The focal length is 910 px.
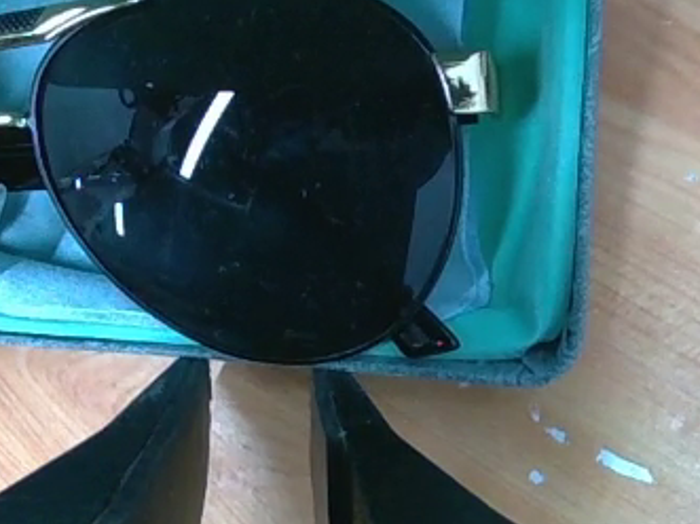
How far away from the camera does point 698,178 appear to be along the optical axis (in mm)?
136

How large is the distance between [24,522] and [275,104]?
0.219 ft

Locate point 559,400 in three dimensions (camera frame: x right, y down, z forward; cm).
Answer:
(3.2, 2.1, 14.3)

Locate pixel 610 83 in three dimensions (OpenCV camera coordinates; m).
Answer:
(0.038, -0.027, 0.138)

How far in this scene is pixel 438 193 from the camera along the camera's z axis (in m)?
0.125

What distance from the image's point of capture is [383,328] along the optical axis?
0.129 metres

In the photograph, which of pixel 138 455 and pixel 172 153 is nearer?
pixel 138 455

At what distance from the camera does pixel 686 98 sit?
13.5cm

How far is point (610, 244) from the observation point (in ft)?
0.457

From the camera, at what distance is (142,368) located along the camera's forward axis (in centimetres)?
16.2

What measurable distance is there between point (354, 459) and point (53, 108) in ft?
0.228

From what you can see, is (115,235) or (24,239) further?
(24,239)

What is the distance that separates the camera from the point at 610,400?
0.463ft

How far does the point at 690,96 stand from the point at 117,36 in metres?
0.083

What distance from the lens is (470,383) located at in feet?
0.481

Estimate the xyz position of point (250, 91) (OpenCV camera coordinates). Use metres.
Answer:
(-0.014, -0.024, 0.125)

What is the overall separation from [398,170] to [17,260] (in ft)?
0.234

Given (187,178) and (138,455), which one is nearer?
(138,455)

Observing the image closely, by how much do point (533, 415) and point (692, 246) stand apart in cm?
3.5

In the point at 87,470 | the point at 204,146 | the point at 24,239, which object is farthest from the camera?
the point at 24,239

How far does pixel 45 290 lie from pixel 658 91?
0.103m

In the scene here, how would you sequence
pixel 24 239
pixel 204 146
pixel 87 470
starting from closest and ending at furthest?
1. pixel 87 470
2. pixel 204 146
3. pixel 24 239

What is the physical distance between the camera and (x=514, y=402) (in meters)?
0.145
